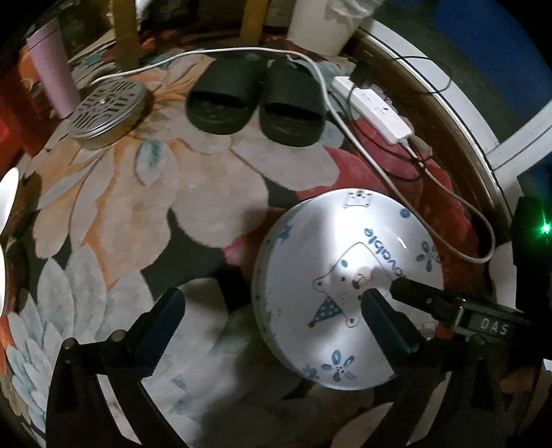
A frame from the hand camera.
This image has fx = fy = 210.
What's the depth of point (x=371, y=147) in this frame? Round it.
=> The camera is 32 cm from point (x=371, y=147).
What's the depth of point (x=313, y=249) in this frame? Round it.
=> The camera is 19 cm from point (x=313, y=249).
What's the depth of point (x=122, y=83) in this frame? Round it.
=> The camera is 21 cm from point (x=122, y=83).
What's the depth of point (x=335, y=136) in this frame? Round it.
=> The camera is 30 cm from point (x=335, y=136).
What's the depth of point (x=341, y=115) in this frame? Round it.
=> The camera is 33 cm from point (x=341, y=115).
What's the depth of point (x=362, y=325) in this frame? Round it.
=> The camera is 18 cm from point (x=362, y=325).
